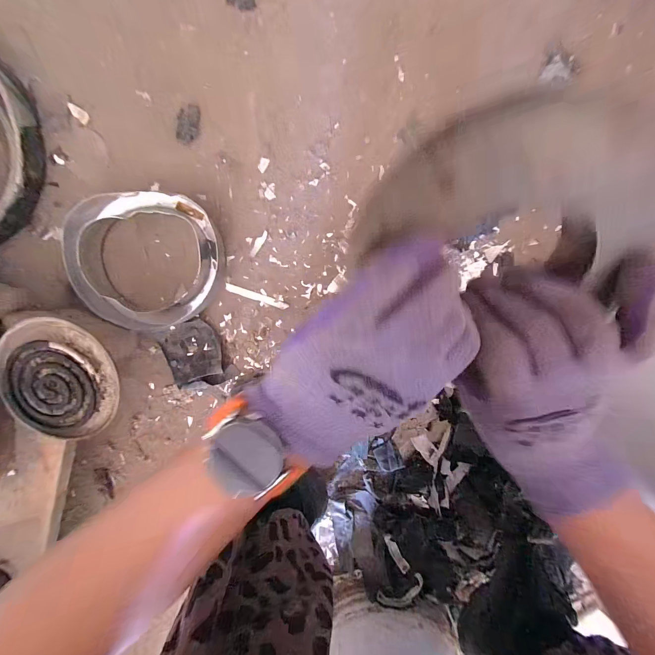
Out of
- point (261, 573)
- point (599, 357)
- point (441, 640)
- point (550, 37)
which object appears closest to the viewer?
point (599, 357)

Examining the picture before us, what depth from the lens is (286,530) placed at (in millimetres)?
367

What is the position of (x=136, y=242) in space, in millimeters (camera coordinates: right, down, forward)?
(-285, -128, 456)

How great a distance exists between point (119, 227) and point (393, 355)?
49.2cm

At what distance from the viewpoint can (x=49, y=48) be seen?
0.411 m

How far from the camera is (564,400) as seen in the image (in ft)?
0.519

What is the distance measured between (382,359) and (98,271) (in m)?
0.491

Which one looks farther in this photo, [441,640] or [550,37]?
[441,640]

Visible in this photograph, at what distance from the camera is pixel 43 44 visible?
0.412 m

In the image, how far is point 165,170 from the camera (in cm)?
44.1

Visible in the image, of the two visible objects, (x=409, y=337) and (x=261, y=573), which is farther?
(x=261, y=573)

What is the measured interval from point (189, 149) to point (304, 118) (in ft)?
0.556

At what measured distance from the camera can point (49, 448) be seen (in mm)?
380

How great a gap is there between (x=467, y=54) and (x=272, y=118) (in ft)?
0.890

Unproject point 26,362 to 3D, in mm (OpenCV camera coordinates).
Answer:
(-353, 41, 357)

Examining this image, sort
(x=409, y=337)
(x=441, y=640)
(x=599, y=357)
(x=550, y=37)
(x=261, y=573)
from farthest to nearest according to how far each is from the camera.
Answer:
(x=441, y=640) > (x=550, y=37) > (x=261, y=573) > (x=599, y=357) > (x=409, y=337)

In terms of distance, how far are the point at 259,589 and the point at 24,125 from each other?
2.090ft

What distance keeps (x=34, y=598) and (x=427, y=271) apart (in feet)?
0.897

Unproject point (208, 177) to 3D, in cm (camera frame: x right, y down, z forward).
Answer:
(-17.3, -21.8, 44.2)

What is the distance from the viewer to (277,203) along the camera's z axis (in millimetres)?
444

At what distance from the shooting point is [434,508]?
19.59 inches

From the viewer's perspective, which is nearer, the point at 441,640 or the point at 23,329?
the point at 23,329

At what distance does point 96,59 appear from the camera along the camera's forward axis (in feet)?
1.352
